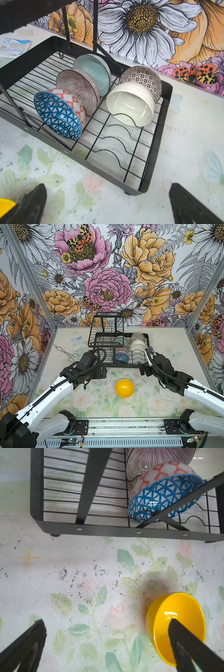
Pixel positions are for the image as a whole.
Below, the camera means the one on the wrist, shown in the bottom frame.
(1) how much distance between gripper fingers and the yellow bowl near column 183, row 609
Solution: 21.8 centimetres
